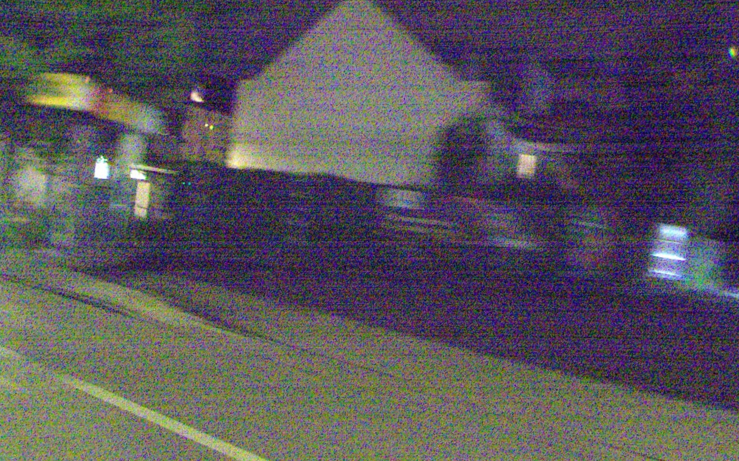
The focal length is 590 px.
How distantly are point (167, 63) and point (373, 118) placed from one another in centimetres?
1117

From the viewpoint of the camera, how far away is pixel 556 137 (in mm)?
20611

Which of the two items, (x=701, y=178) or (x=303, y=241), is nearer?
(x=303, y=241)

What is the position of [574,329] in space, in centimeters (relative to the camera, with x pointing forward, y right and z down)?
(877, 308, 143)

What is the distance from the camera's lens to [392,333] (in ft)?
23.8

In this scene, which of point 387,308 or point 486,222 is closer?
point 387,308

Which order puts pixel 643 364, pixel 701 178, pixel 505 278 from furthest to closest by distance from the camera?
pixel 701 178
pixel 505 278
pixel 643 364

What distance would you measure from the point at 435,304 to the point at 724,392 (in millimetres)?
4498

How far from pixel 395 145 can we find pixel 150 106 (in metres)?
9.93

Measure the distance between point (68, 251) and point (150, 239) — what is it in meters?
3.18

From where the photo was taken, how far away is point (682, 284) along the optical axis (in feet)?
64.7

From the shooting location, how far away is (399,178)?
19232 mm

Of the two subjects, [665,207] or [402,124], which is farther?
[665,207]

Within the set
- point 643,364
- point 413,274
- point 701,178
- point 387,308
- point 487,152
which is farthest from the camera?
point 701,178

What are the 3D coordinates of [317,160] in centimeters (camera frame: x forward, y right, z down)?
(2105, -187, -242)

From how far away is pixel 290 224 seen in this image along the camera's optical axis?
42.0ft

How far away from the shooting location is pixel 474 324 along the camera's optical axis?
8253 millimetres

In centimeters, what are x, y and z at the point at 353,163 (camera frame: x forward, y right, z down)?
(2021, -55, -223)

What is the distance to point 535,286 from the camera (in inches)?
523

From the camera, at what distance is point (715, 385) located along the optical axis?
20.7 feet

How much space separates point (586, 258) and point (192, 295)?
31.1 feet

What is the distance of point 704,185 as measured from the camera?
75.7 feet

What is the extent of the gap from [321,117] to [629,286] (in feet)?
37.8
